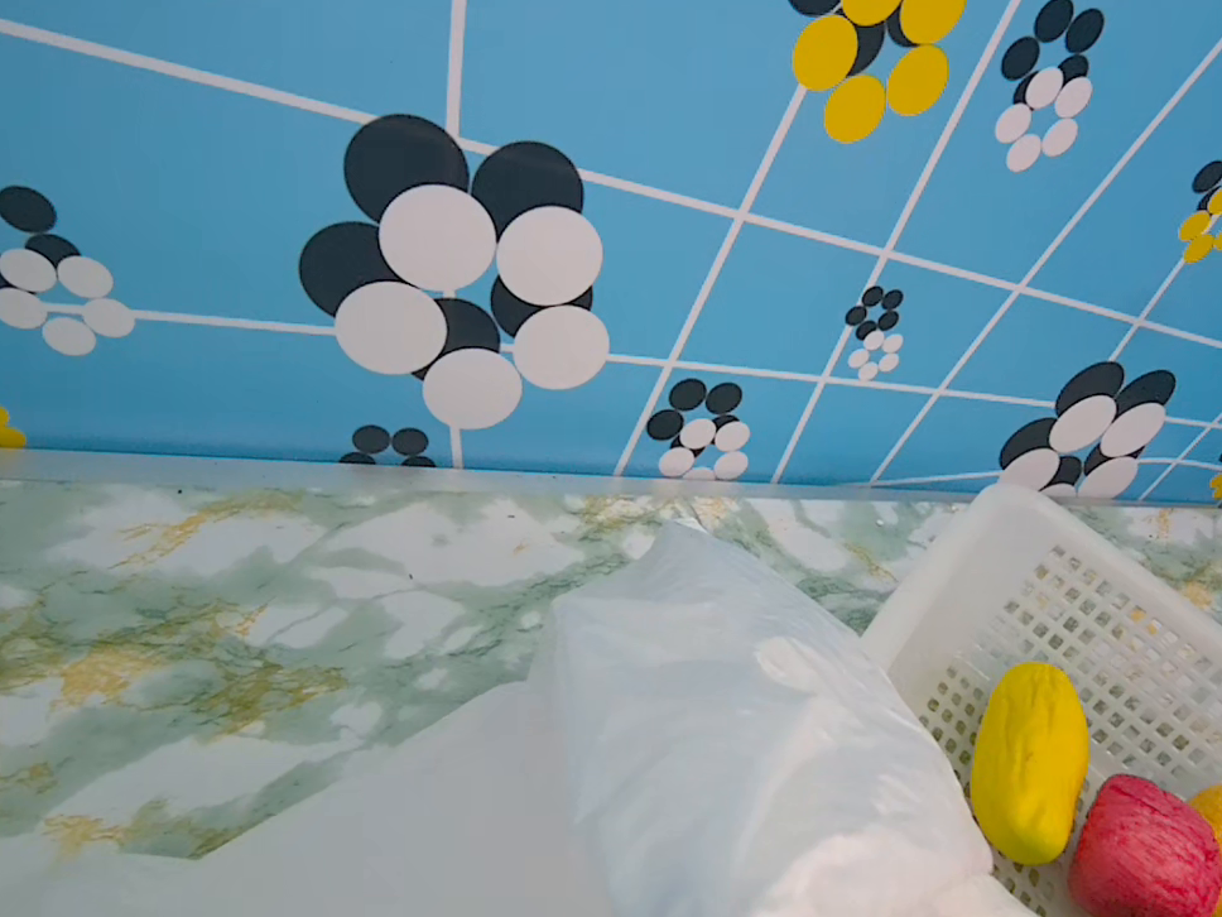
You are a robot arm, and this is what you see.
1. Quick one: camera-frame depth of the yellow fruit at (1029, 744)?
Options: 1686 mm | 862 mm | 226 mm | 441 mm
441 mm
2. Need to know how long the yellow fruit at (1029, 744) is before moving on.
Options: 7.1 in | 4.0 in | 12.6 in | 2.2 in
4.0 in
